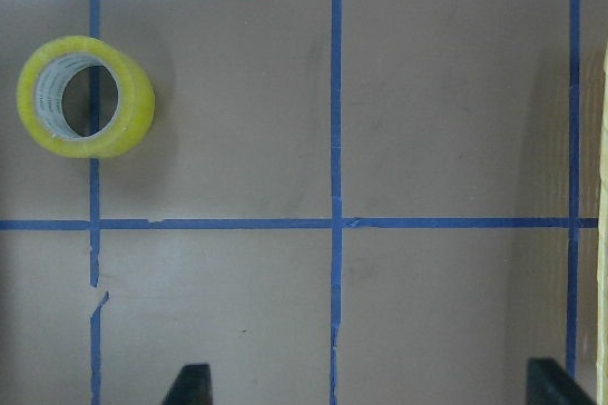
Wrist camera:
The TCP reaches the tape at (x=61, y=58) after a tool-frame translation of 0.257 m to the left, 0.146 m up and 0.328 m forward.
